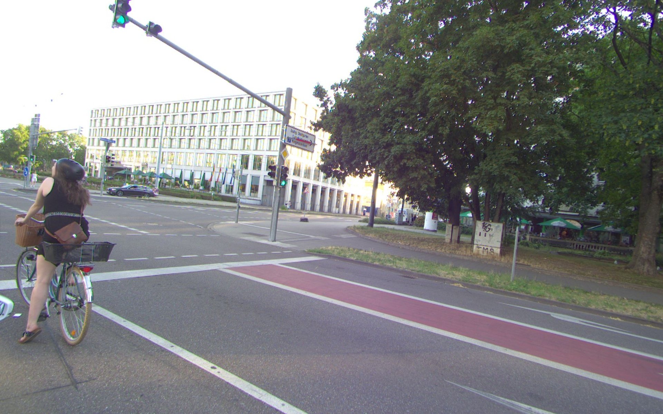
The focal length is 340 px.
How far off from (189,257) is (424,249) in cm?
1147

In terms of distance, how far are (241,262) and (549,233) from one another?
4283 centimetres

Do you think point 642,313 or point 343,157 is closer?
point 642,313

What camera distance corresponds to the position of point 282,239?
15.8 m

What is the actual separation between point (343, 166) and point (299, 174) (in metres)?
56.9

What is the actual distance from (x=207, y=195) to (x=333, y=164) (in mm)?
50625

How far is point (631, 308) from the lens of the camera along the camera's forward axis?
8.56 meters

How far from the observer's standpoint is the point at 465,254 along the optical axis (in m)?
15.7

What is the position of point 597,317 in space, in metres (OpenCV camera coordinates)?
(6.03, 2.23, 7.76)

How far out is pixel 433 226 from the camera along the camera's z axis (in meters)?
36.6

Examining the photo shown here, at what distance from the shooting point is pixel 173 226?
15.6 m

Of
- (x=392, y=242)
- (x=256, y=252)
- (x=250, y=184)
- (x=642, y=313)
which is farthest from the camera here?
(x=250, y=184)

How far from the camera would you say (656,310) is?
8822mm

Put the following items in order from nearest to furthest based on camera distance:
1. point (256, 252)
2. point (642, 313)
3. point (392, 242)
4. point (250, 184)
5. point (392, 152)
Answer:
point (642, 313)
point (256, 252)
point (392, 152)
point (392, 242)
point (250, 184)

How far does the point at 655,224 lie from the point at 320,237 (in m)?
14.5

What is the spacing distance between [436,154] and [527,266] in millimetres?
6849

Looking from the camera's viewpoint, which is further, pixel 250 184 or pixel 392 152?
pixel 250 184

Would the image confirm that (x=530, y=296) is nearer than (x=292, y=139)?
Yes

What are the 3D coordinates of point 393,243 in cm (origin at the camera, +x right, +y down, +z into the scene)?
(316, 136, 1765)

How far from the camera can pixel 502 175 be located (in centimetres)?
1250

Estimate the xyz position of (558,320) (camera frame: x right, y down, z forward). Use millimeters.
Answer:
(4609, 2051, 6976)

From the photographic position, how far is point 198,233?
1474 centimetres

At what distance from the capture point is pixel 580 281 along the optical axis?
12623mm
